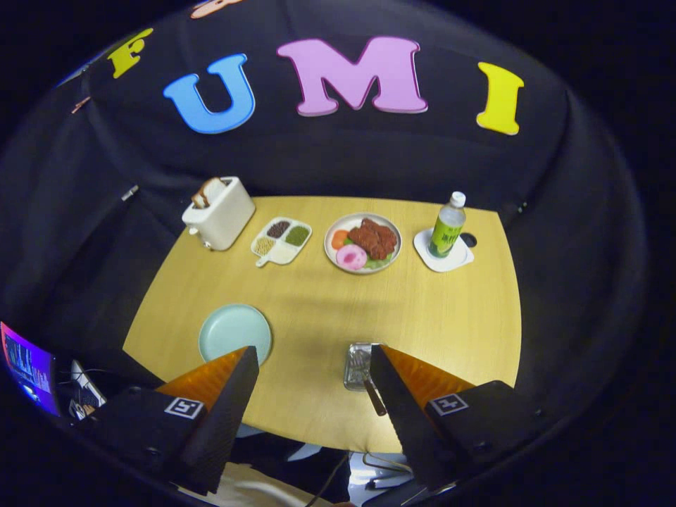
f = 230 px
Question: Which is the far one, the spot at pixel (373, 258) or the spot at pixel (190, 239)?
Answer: The spot at pixel (190, 239)

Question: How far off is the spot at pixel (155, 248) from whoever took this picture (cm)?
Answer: Approximately 95.0 cm

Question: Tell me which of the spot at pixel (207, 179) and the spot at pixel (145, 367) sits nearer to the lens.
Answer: The spot at pixel (145, 367)

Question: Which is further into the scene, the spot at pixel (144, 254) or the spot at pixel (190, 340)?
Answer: The spot at pixel (144, 254)

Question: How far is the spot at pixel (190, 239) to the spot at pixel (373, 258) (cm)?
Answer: Approximately 69.2 cm

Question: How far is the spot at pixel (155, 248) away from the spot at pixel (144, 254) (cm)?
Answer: Approximately 7.7 cm

